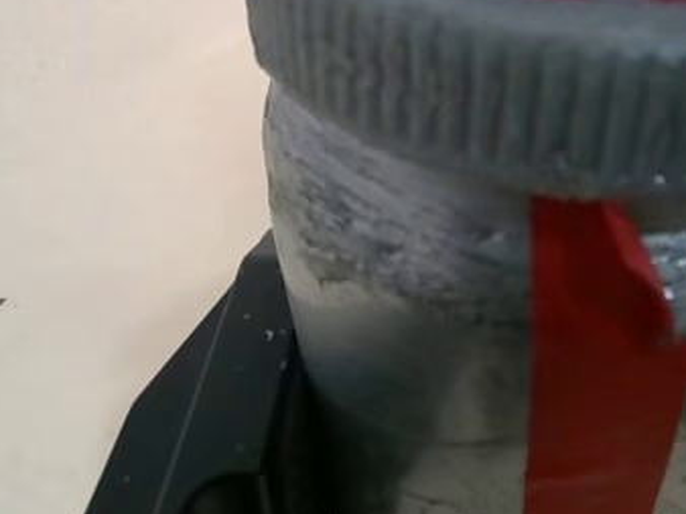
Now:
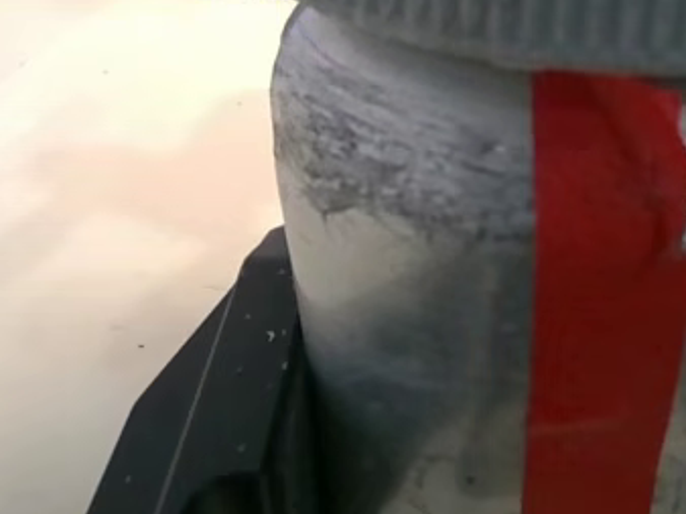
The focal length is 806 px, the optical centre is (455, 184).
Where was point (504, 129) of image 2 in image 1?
moved
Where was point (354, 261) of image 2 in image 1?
moved
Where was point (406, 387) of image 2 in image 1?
moved
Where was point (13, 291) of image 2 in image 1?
hidden
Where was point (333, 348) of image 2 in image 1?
on the gripper
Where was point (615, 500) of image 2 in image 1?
on the gripper
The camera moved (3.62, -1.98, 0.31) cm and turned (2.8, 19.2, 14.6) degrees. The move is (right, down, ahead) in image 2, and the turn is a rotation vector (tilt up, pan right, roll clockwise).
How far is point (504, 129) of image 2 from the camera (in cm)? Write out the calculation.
Match in image 1: it moved, so can't triangulate
Depth by eye ≈ 5.4 cm
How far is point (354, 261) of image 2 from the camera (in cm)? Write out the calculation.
Match in image 1: it moved, so can't triangulate
Depth by eye ≈ 5.8 cm
